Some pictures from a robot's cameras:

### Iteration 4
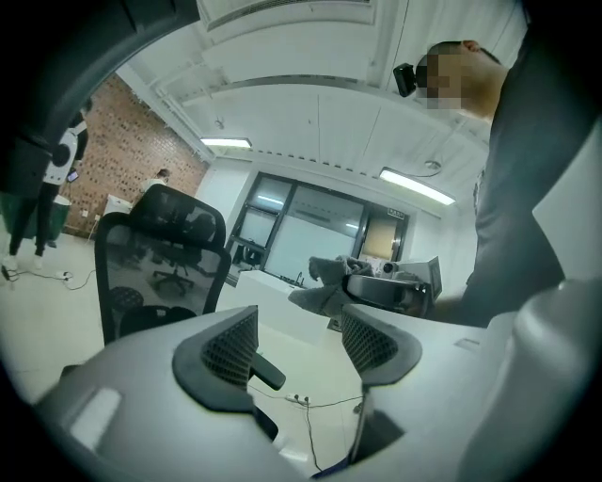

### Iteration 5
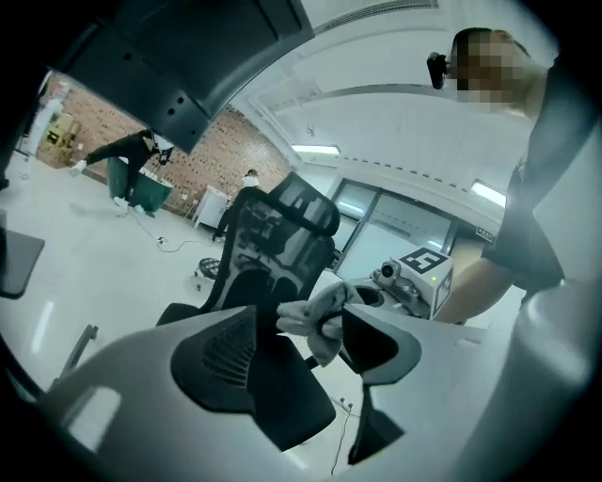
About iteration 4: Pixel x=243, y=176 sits 3.02 metres from the camera.
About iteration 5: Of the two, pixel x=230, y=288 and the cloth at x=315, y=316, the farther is pixel x=230, y=288.
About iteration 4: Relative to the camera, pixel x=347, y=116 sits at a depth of 1.47 metres.
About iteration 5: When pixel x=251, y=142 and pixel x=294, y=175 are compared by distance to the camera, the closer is pixel x=294, y=175.
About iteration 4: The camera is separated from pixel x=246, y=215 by 3.22 metres.
